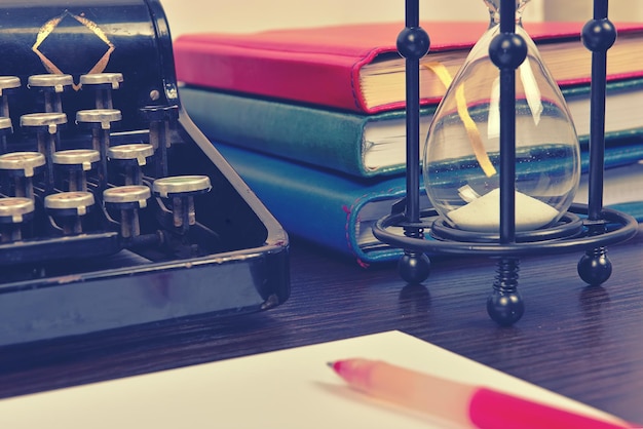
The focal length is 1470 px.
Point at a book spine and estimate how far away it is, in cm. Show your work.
Pixel: (272, 73)
Opposite edges: (176, 59), (358, 85)
Size in the image = √((358 - 176)² + (85 - 59)²) = 184 px
True size ≈ 8.4 cm
Distance from the camera = focal length · true size / size in the image = 1470 · 8.4 / 184 = 67.1 cm
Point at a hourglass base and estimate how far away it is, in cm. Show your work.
Pixel: (508, 251)
Opposite edges: (379, 239), (636, 231)
Size in the image = √((636 - 379)² + (239 - 231)²) = 257 px
True size ≈ 9.4 cm
Distance from the camera = focal length · true size / size in the image = 1470 · 9.4 / 257 = 53.8 cm
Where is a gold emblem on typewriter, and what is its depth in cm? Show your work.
Pixel: (82, 22)
Opposite edges: (36, 37), (113, 50)
Size in the image = √((113 - 36)² + (50 - 37)²) = 78 px
True size ≈ 3.2 cm
Distance from the camera = focal length · true size / size in the image = 1470 · 3.2 / 78 = 60.3 cm
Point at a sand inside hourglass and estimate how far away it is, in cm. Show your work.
Pixel: (491, 213)
Opposite edges: (448, 215), (558, 211)
Size in the image = √((558 - 448)² + (215 - 211)²) = 110 px
True size ≈ 4.1 cm
Distance from the camera = focal length · true size / size in the image = 1470 · 4.1 / 110 = 54.8 cm
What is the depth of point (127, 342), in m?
0.51
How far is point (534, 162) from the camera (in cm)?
54.1
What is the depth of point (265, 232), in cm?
53.3
